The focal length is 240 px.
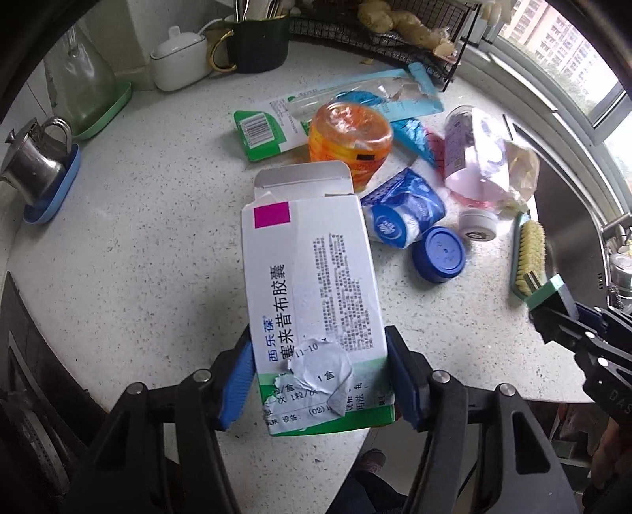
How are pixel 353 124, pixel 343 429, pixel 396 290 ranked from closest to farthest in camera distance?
1. pixel 343 429
2. pixel 353 124
3. pixel 396 290

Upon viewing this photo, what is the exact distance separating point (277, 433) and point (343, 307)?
60mm

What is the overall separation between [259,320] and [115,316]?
0.428 ft

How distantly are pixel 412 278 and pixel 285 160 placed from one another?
0.432 feet

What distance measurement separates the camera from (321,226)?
0.333 ft

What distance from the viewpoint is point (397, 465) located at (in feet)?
0.443

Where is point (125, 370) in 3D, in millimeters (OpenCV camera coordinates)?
(-137, 74, 117)

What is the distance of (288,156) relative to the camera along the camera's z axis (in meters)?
0.179

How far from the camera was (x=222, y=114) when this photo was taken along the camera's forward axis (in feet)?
0.623

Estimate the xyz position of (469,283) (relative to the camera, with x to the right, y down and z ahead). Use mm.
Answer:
(119, 14, 165)

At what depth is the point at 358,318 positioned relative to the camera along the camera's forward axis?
9.4 cm

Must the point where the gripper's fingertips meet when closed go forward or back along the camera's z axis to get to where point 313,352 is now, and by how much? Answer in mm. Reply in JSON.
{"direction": "back", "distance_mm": 40}

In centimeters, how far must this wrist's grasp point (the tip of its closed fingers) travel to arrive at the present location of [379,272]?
5.8

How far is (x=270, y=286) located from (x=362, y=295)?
3.7 cm

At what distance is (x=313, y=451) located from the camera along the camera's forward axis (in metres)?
0.119

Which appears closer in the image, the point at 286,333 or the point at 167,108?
the point at 286,333

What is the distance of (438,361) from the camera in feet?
0.475

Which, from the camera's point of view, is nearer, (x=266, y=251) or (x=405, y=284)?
(x=266, y=251)

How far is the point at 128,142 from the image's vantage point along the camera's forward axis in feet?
0.561

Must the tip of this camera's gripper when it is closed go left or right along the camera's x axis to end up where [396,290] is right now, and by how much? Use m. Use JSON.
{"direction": "right", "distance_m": 0.052}

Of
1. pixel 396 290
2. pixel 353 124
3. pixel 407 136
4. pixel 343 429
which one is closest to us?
pixel 343 429

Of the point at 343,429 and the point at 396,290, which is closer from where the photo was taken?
the point at 343,429

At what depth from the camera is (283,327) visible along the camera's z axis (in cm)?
9.2

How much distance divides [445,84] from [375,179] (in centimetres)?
27.1

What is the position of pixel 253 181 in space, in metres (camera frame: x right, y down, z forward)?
(-0.050, -0.063, 0.169)

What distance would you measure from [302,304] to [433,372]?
0.057 metres

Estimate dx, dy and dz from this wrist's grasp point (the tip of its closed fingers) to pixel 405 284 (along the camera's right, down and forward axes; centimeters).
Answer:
(6.0, -2.2, 2.8)
